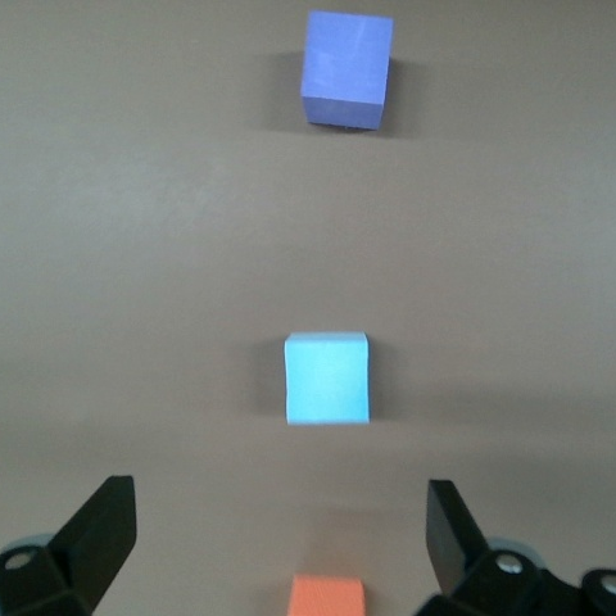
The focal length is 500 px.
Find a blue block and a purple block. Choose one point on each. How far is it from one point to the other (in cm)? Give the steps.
Blue block: at (327, 377), depth ≈ 36.2 cm
Purple block: at (348, 69), depth ≈ 35.0 cm
Offset across the image ≈ 22.0 cm
Depth offset = 36.2 − 35.0 = 1.2 cm
Total distance = √(offset across the image² + depth offset²) = √(22.0² + 1.2²) = 22.0 cm
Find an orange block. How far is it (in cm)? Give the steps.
Location: (327, 596)
Opposite edges: (290, 595), (365, 595)
Span in pixels = 365 − 290 = 75 px
Real span ≈ 6.3 cm
Depth = focal length × real span ÷ span in pixels = 500 × 6.3 ÷ 75 = 42.0 cm
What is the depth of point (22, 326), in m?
0.432
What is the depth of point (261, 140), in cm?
41.3
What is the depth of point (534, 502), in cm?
42.1
